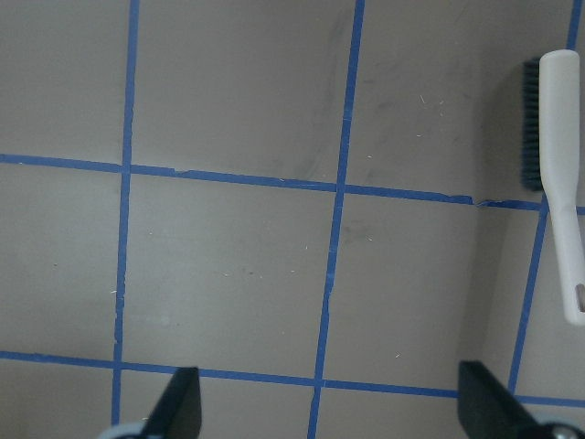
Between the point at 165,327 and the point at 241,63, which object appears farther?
the point at 165,327

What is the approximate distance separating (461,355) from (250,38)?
43.9cm

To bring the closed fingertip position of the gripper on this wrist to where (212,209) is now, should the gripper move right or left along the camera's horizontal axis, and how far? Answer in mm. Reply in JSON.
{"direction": "left", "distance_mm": 105}

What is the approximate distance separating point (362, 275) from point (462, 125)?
0.203 metres

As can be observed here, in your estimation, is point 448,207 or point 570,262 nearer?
point 570,262

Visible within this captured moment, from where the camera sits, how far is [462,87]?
0.465 m

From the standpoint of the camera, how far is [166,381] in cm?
51.5

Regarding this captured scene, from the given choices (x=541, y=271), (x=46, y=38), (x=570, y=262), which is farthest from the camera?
(x=541, y=271)

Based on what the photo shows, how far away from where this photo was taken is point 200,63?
46.1 cm

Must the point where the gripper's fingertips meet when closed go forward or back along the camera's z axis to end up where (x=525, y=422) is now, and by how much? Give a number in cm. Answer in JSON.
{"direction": "back", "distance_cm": 5.1}

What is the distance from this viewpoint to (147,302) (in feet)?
1.640

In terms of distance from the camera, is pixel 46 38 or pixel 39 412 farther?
pixel 39 412

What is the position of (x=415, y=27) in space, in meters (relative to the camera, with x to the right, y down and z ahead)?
(0.131, -0.208, 0.455)

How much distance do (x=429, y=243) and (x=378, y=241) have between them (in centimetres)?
5.8

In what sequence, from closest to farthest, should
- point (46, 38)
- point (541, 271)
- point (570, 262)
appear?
point (570, 262) → point (46, 38) → point (541, 271)

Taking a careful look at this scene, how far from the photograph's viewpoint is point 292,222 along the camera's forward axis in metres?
0.487

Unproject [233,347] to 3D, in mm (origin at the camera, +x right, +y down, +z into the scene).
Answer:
(-72, 151, 508)

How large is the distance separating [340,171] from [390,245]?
0.104 m

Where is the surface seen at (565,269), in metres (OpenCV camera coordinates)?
(0.270, 0.048, 0.421)

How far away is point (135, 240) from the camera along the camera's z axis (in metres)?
0.489

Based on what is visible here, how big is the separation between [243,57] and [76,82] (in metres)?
0.186

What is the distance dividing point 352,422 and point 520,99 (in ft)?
1.396

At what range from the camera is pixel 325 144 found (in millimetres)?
474

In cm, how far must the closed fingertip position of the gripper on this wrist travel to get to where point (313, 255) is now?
33.3

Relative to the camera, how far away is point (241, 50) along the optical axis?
45.9 centimetres

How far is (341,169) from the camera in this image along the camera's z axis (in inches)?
18.83

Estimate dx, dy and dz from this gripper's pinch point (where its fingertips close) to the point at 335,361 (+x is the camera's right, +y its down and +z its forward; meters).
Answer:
(0.038, 0.112, 0.351)
